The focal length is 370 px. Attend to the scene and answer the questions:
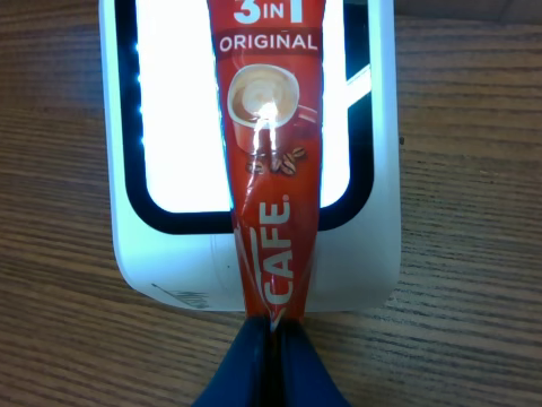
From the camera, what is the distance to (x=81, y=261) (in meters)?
0.180

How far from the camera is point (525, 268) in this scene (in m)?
0.147

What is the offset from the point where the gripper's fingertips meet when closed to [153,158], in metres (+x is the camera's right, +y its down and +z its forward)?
(-0.038, -0.048, 0.018)

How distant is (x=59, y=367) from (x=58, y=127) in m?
0.125

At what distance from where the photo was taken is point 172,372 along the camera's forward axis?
0.159m

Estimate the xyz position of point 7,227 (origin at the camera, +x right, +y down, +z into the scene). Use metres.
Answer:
(-0.137, 0.013, 0.192)

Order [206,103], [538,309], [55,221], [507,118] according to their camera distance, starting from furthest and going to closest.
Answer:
[55,221] → [507,118] → [538,309] → [206,103]

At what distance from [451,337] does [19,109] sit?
252 mm

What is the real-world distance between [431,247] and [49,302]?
17.9cm

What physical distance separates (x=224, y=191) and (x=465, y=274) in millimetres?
108

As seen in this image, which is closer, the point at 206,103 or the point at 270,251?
the point at 270,251

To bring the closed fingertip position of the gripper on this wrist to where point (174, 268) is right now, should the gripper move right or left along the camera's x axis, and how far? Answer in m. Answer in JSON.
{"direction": "left", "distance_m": 0.032}

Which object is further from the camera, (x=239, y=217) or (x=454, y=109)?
(x=454, y=109)

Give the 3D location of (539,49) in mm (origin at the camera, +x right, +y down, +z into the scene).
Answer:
(129, -74, 171)

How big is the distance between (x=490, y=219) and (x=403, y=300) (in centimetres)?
5.1

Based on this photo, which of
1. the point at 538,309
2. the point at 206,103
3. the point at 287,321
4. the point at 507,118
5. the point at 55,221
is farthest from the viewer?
the point at 55,221

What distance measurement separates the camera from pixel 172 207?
11.2cm

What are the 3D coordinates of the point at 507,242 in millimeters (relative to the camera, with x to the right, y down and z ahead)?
(99, 16, 151)

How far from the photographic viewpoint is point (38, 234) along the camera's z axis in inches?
7.40

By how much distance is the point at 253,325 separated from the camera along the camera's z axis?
3.38 inches

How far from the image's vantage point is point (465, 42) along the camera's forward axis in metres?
0.178

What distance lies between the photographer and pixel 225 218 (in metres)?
0.110

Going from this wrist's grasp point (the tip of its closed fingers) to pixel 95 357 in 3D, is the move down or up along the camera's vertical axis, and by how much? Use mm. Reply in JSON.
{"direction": "down", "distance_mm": 35}

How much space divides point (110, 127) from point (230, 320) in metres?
0.094

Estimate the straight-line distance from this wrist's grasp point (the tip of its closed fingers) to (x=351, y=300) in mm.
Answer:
31

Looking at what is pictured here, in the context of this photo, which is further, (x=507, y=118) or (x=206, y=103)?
(x=507, y=118)

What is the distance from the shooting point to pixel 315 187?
0.089 m
